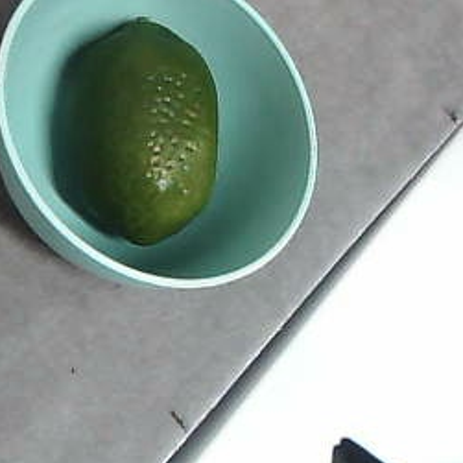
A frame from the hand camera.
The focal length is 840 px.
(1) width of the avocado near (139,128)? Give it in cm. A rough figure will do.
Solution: I'd put it at 5cm.
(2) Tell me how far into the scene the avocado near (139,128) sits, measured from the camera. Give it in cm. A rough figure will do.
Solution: Roughly 28cm from the viewpoint.
